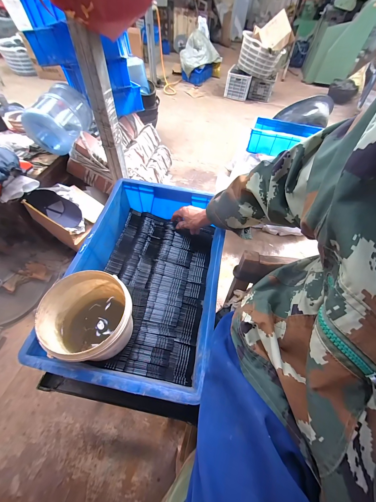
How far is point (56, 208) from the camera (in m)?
1.134
